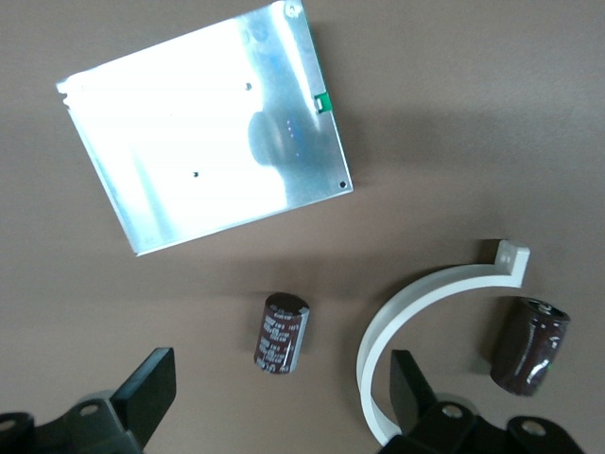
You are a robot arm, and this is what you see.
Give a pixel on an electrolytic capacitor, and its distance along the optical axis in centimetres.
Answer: (x=283, y=334), 23.4 cm
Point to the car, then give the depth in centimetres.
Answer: not in view
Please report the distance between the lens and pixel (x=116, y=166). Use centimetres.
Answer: 19.4
